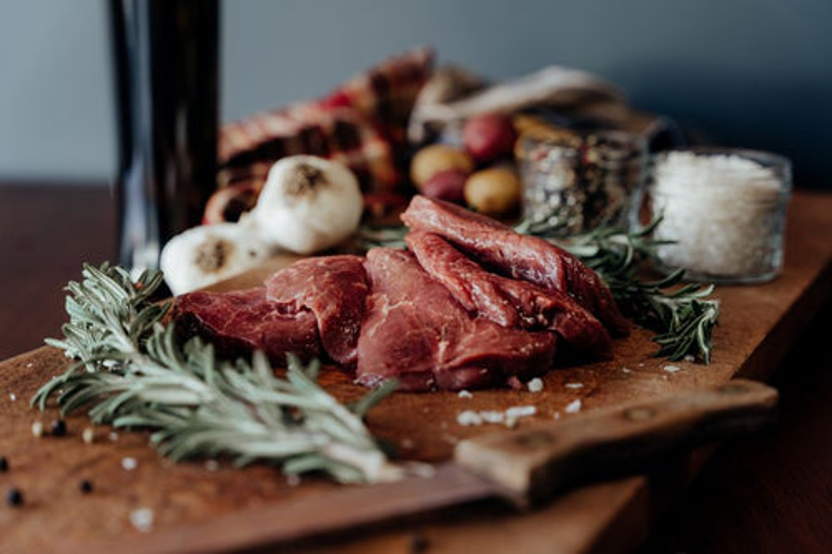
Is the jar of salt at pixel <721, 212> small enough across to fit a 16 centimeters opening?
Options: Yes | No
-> Yes
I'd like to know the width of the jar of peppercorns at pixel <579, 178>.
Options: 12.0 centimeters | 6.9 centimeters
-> 6.9 centimeters
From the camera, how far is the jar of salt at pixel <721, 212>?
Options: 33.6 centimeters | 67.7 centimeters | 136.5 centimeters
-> 67.7 centimeters
